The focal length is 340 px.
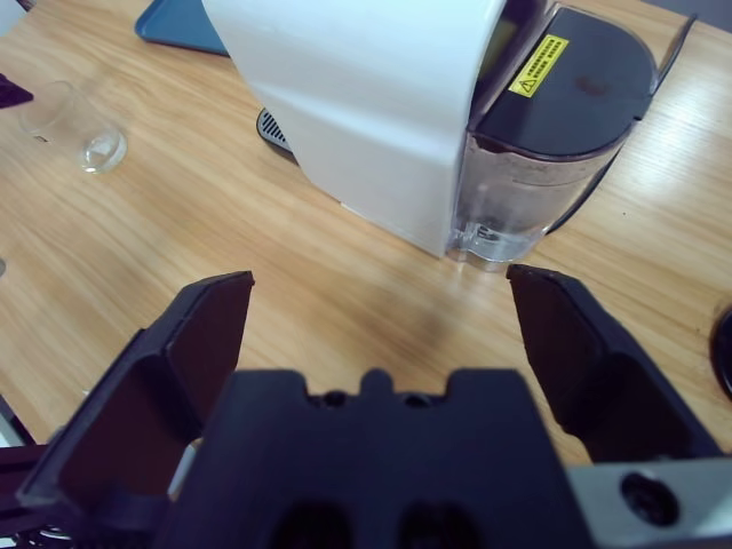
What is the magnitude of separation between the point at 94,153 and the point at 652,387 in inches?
22.79

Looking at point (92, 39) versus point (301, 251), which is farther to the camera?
point (92, 39)

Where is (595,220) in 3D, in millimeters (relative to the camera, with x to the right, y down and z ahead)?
(212, -68, 327)

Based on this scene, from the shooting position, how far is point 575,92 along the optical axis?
173 millimetres

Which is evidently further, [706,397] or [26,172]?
[26,172]

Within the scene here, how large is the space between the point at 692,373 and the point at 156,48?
76.5 cm

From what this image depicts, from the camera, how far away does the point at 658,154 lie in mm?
337

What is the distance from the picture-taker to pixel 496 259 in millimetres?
301

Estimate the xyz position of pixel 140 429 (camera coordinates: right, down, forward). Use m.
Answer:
(-0.052, 0.030, 0.074)

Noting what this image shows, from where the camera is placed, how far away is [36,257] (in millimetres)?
410

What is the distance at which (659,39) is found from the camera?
14.90 inches

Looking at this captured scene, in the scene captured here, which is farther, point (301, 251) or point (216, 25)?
point (301, 251)

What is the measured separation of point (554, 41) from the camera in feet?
0.605

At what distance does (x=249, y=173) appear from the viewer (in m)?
0.402

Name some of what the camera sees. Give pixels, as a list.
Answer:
- dark-lidded clear water tank (538, 150)

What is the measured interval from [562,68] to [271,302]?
0.972ft

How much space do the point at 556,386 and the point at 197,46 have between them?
608 mm

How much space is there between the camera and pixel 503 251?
0.282m
